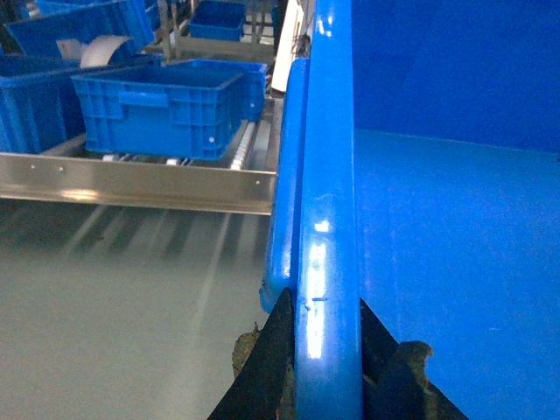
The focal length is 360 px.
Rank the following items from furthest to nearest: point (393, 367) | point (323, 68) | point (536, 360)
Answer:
point (536, 360)
point (323, 68)
point (393, 367)

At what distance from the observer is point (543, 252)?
0.943ft

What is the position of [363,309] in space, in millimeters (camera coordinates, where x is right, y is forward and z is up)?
(18, 85, -22)

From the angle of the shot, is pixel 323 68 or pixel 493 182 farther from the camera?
pixel 493 182

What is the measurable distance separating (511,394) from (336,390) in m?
0.215

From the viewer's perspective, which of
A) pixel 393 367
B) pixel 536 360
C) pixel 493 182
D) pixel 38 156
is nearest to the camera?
pixel 393 367

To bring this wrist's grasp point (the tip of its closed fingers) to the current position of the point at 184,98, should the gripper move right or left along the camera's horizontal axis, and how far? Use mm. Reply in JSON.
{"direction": "left", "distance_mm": 242}

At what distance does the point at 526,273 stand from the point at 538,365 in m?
0.069

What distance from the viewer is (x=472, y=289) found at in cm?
25.8

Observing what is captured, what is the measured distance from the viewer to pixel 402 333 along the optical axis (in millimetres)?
229

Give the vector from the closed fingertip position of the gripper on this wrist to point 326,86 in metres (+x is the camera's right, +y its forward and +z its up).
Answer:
(0.004, 0.015, 0.065)

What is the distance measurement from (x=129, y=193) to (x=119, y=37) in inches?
24.33

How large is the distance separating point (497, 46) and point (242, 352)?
0.856ft

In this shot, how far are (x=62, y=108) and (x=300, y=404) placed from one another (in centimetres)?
97.9

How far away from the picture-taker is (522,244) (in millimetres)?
289

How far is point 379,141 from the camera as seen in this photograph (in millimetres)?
301

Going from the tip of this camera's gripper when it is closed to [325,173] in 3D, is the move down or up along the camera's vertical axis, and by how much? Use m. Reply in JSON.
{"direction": "up", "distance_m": 0.035}

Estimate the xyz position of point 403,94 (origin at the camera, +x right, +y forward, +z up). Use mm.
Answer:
(91, 281, 97)

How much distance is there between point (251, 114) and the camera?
3.888ft

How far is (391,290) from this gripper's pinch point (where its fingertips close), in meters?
0.160

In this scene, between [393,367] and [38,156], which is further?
[38,156]

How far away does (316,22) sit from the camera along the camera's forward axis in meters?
0.132

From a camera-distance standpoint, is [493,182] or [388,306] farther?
[493,182]

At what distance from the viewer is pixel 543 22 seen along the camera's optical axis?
0.222 meters

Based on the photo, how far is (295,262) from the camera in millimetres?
90

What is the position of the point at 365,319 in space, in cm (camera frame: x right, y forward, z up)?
(1.9, 8.7, -2.5)
